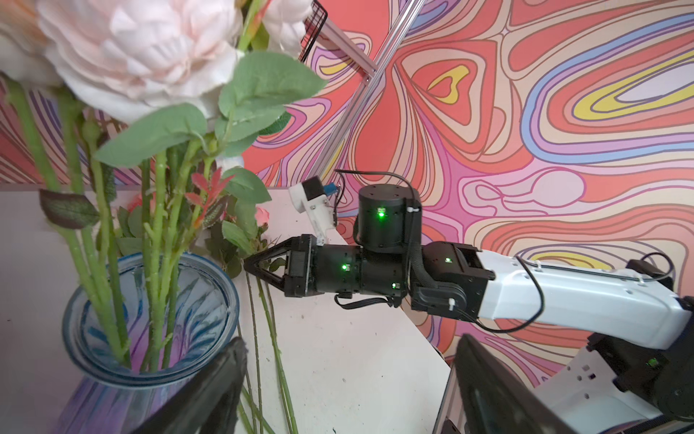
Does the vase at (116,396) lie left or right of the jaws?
left
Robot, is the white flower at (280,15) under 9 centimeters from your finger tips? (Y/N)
N
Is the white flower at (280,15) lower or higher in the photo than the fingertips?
higher
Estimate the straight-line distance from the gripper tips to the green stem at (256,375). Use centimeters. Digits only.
37.0
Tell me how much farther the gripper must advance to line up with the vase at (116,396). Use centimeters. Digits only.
4.7
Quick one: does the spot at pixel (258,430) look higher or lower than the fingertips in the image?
lower
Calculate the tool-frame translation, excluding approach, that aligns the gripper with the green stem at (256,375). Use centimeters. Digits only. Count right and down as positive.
(-14.2, 29.5)
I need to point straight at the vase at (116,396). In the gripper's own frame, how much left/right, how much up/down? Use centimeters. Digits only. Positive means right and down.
(-17.7, 11.2)
